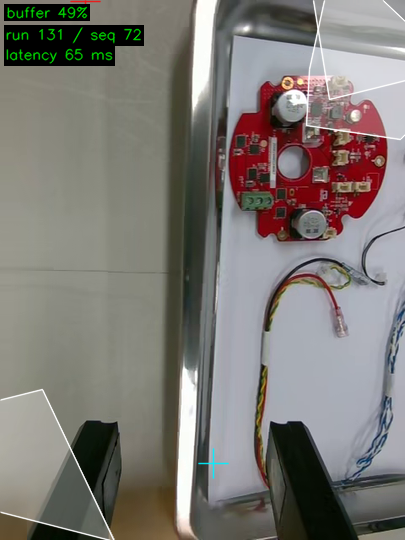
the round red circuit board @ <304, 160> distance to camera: 201 mm
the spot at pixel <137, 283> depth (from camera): 199 mm
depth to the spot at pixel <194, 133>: 181 mm
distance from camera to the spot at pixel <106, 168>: 181 mm
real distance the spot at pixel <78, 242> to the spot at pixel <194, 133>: 87 mm
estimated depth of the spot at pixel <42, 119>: 168 mm
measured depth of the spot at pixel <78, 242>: 186 mm
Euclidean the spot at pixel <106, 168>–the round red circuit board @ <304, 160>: 116 mm
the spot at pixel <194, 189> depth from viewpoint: 187 mm
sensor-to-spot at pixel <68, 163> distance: 175 mm
